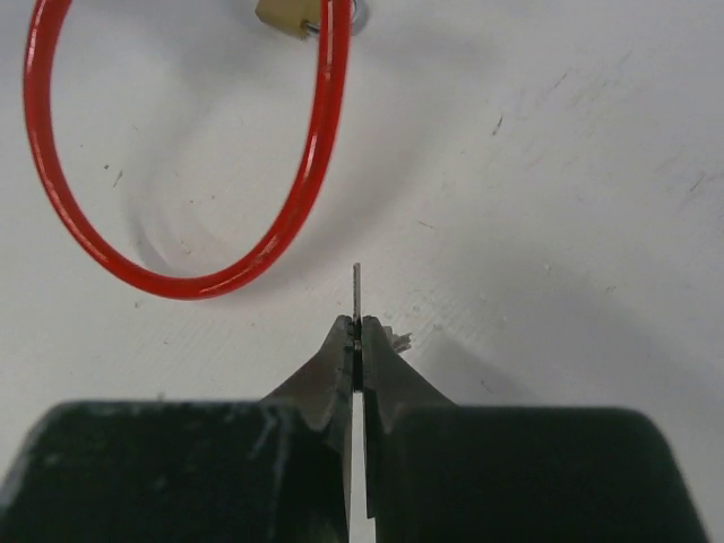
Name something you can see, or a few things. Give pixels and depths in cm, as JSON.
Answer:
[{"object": "thin key", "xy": [356, 292], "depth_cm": 24.4}]

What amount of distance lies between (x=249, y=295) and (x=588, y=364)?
18.9cm

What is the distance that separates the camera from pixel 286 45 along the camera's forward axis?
0.981 ft

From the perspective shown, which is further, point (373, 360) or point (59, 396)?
point (59, 396)

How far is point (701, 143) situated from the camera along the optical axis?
213mm

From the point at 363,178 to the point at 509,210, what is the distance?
8.6cm

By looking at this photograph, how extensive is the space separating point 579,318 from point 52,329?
0.34 metres

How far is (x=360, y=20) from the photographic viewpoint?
0.932ft

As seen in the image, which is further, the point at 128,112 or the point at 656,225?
the point at 128,112

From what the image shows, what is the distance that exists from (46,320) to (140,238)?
0.09 metres

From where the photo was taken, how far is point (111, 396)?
0.928 ft

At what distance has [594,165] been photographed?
22.6 centimetres

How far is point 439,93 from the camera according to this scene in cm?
25.9

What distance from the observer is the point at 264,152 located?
0.941ft

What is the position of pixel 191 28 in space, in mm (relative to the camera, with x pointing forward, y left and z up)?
(328, 130, 185)

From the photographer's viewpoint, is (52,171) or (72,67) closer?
(52,171)

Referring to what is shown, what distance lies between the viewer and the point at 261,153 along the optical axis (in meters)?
0.29

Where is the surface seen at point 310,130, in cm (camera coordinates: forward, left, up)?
(18.7, 2.3, 6.1)
